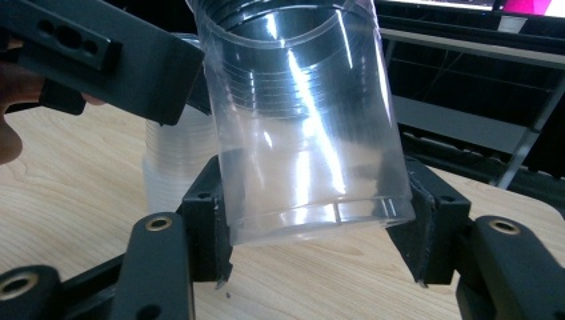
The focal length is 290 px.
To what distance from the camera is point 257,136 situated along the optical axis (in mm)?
69

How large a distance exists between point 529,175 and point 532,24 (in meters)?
1.070

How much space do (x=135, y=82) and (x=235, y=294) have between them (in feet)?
0.690

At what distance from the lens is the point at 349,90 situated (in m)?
0.069

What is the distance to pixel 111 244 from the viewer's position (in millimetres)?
266

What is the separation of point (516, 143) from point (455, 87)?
43.6cm

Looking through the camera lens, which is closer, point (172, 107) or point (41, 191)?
point (172, 107)

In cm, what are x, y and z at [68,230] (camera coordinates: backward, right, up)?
(-27.4, -20.4, -6.7)

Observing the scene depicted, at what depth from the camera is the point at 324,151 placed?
0.066 metres

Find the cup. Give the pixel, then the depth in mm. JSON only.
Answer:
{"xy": [307, 134], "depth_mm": 67}

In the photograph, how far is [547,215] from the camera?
1.272ft

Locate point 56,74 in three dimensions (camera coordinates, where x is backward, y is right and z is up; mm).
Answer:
(-71, -55, 21)

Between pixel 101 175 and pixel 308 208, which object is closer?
pixel 308 208

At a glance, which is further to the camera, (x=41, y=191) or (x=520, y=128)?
(x=520, y=128)

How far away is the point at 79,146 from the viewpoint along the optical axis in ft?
1.334

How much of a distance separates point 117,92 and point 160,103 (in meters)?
0.010

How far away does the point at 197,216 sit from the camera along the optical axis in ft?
0.225

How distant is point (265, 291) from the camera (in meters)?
0.243
